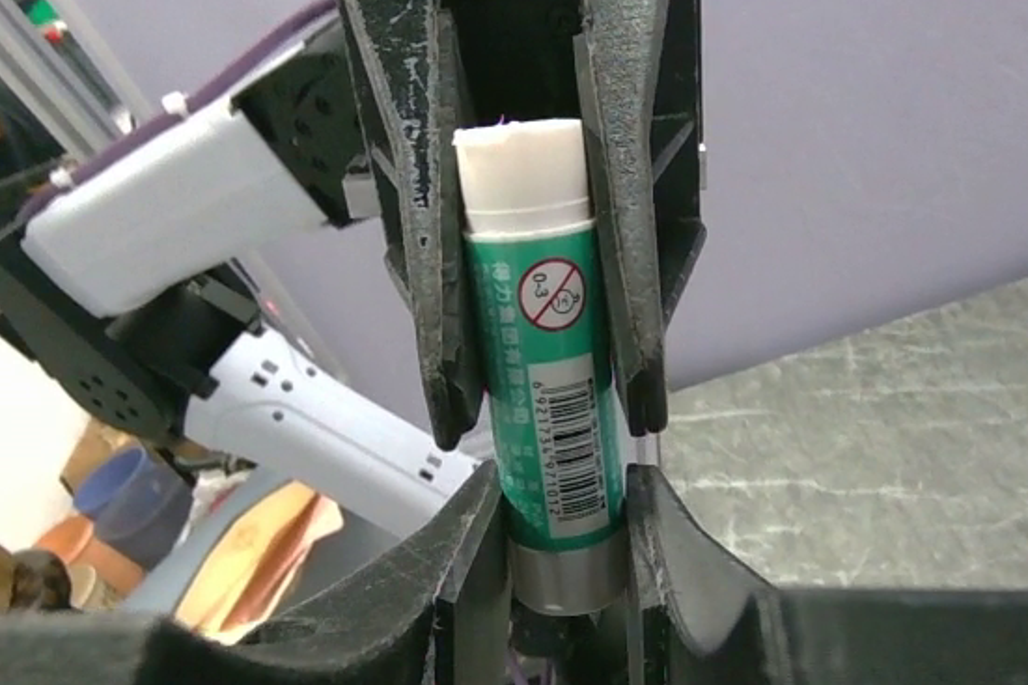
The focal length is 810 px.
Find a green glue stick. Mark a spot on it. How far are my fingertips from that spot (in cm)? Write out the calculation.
Where the fingertips would meet: pixel (576, 481), depth: about 14.9 cm
Green glue stick: pixel (519, 159), depth: about 10.5 cm
Forward = object depth - fingertip depth = 10.5 - 14.9 = -4.4 cm
Right of the fingertips: about -0.6 cm
Down from the fingertips: about -4.7 cm
Distance = sqrt(forward^2 + right^2 + down^2) = sqrt((-4.4)^2 + (-0.6)^2 + (-4.7)^2) = 6.5 cm
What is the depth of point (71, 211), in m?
0.350
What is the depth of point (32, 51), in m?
0.571
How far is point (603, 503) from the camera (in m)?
0.124
